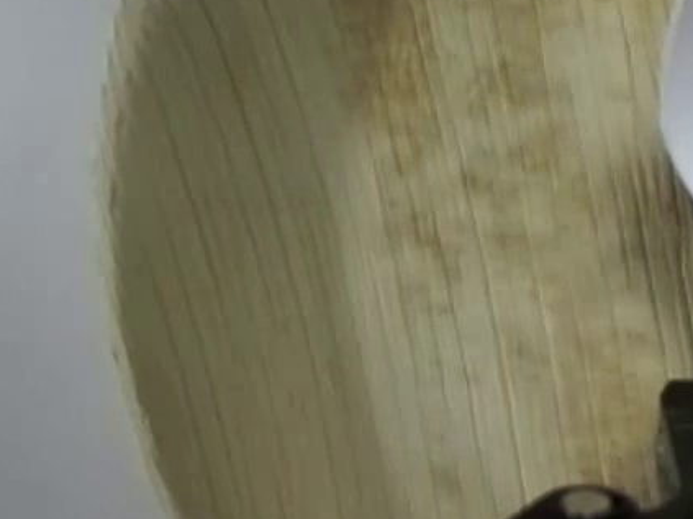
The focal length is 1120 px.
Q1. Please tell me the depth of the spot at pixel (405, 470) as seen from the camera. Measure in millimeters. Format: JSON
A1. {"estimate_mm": 226}

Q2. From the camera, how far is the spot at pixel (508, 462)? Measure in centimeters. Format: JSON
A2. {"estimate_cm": 21.7}

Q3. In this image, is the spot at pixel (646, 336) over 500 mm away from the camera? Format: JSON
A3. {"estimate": false}

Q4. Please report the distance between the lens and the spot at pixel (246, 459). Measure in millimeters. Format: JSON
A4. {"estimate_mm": 225}

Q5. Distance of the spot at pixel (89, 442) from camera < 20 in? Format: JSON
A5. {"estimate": true}

